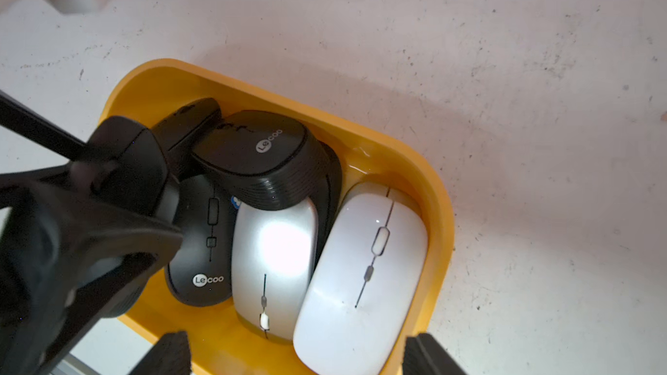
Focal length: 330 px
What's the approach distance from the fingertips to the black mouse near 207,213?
12.7 centimetres
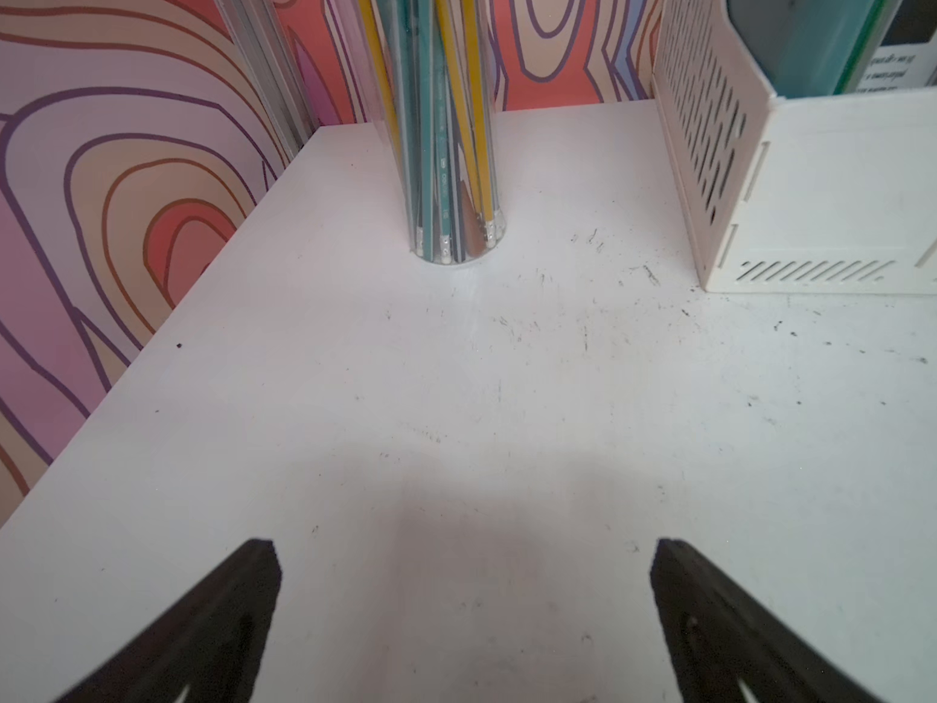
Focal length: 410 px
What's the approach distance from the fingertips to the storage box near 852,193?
10.7 centimetres
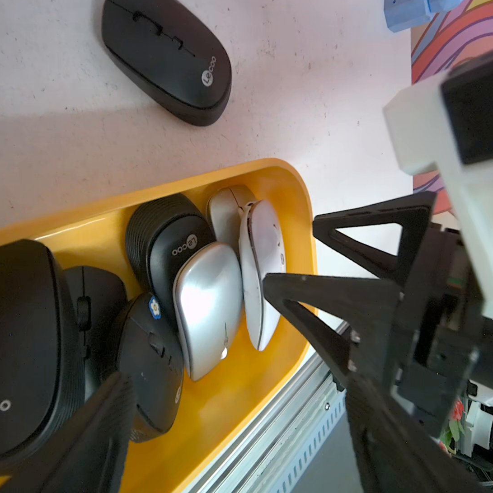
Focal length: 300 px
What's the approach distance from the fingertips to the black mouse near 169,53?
15.2 centimetres
